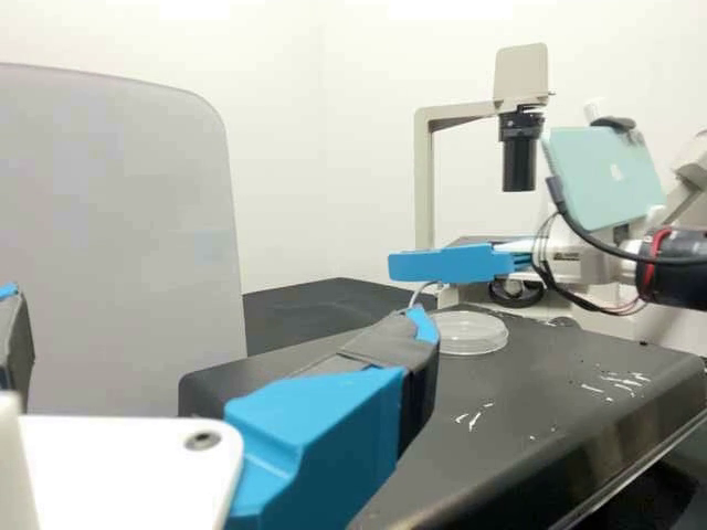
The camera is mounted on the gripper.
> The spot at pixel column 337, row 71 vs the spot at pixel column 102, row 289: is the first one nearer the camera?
No
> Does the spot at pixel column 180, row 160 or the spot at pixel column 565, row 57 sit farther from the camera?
spot at pixel column 565, row 57
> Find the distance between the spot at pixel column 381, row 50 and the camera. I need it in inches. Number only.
39.8
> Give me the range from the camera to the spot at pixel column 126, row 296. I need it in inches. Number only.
14.1
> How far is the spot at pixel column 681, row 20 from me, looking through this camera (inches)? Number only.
26.1
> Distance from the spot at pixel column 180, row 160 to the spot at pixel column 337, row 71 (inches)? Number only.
31.8
